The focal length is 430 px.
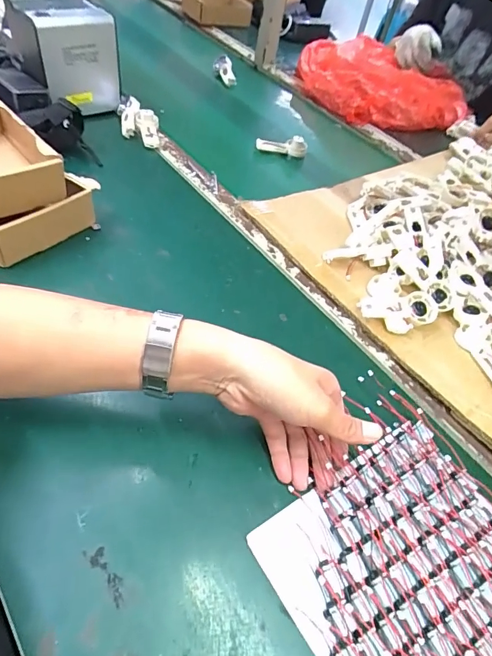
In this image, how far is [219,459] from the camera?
0.40 m

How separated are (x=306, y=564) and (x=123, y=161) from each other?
62.2cm

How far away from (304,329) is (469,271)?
24.0 centimetres

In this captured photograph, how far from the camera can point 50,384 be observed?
32.9 cm

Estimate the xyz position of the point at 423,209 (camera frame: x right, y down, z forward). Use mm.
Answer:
(276, -183, 663)

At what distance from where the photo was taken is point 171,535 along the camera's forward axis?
34.4 centimetres

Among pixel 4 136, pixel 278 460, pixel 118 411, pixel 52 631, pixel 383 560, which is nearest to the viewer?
pixel 52 631

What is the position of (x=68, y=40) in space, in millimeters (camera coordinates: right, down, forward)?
(-268, -435, 646)

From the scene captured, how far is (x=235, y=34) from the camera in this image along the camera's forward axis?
50.86 inches

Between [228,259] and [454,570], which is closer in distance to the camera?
[454,570]

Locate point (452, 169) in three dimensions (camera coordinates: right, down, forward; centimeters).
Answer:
(38.1, -29.3, 79.0)

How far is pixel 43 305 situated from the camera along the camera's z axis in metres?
0.33

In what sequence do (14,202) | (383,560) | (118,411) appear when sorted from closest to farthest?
(383,560) → (118,411) → (14,202)

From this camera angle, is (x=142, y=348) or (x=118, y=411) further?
(x=118, y=411)

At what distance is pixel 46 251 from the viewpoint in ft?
1.73

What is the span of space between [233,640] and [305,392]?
0.605 ft

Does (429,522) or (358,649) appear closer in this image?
(358,649)

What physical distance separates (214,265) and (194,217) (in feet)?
0.35

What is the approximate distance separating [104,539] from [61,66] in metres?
0.68

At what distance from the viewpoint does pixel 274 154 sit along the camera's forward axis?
2.628ft

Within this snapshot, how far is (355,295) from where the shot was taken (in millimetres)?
542

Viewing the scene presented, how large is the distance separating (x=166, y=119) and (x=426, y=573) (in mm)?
858

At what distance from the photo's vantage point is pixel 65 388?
0.34m
